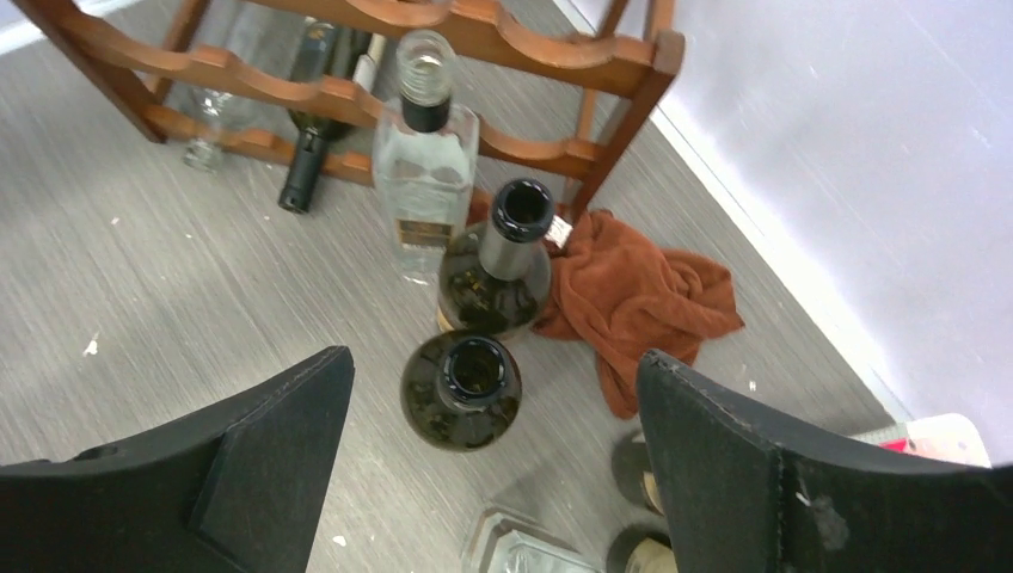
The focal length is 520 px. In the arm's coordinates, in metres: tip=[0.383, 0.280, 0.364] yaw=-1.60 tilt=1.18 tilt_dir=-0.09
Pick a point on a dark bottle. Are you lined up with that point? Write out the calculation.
Dark bottle: at (493, 265)
Where the gripper would land if lowered straight down: (468, 383)
Gap right in the picture ~ 0.016 m
Gap up in the picture ~ 0.066 m
Picture right, in the arm's axes = (cos(yaw), sin(yaw)) = (cos(-1.60), sin(-1.60)) = (-0.029, -1.000)
Picture up, in the arm's axes = (-sin(yaw), cos(yaw)) = (1.000, -0.029)
Move = gap right * picture right + gap up * picture up = 0.016 * (-0.029, -1.000) + 0.066 * (1.000, -0.029) = (0.066, -0.018) m
Target = tip + move = (0.383, 0.280) + (0.066, -0.018) = (0.449, 0.262) m
Length of the move = sqrt(0.066**2 + (-0.018)**2) = 0.068 m
Lined up (within 0.02 m)? 0.068 >= 0.02, so no
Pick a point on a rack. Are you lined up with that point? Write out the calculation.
Rack: at (624, 66)
Where the gripper would land if lowered straight down: (468, 383)
Gap right in the picture ~ 0.088 m
Gap up in the picture ~ 0.185 m
Picture right, in the arm's axes = (cos(yaw), sin(yaw)) = (cos(-1.60), sin(-1.60)) = (-0.029, -1.000)
Picture up, in the arm's axes = (-sin(yaw), cos(yaw)) = (1.000, -0.029)
Move = gap right * picture right + gap up * picture up = 0.088 * (-0.029, -1.000) + 0.185 * (1.000, -0.029) = (0.182, -0.093) m
Target = tip + move = (0.383, 0.280) + (0.182, -0.093) = (0.565, 0.187) m
Length of the move = sqrt(0.182**2 + (-0.093)**2) = 0.204 m
Lined up (within 0.02 m)? 0.204 >= 0.02, so no
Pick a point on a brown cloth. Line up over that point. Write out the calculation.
Brown cloth: at (642, 295)
Where the gripper would land if lowered straight down: (468, 383)
Gap right in the picture ~ 0.182 m
Gap up in the picture ~ 0.113 m
Picture right, in the arm's axes = (cos(yaw), sin(yaw)) = (cos(-1.60), sin(-1.60)) = (-0.029, -1.000)
Picture up, in the arm's axes = (-sin(yaw), cos(yaw)) = (1.000, -0.029)
Move = gap right * picture right + gap up * picture up = 0.182 * (-0.029, -1.000) + 0.113 * (1.000, -0.029) = (0.108, -0.185) m
Target = tip + move = (0.383, 0.280) + (0.108, -0.185) = (0.491, 0.095) m
Length of the move = sqrt(0.108**2 + (-0.185)**2) = 0.214 m
Lined up to begin with (within 0.02 m)? 0.214 >= 0.02, so no
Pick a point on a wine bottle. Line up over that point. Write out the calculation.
Wine bottle: at (336, 44)
Where the gripper would land if lowered straight down: (468, 383)
Gap right in the picture ~ -0.112 m
Gap up in the picture ~ 0.338 m
Picture right, in the arm's axes = (cos(yaw), sin(yaw)) = (cos(-1.60), sin(-1.60)) = (-0.029, -1.000)
Picture up, in the arm's axes = (-sin(yaw), cos(yaw)) = (1.000, -0.029)
Move = gap right * picture right + gap up * picture up = -0.112 * (-0.029, -1.000) + 0.338 * (1.000, -0.029) = (0.341, 0.102) m
Target = tip + move = (0.383, 0.280) + (0.341, 0.102) = (0.724, 0.382) m
Length of the move = sqrt(0.341**2 + 0.102**2) = 0.356 m
Lined up to begin with (within 0.02 m)? 0.356 >= 0.02, so no
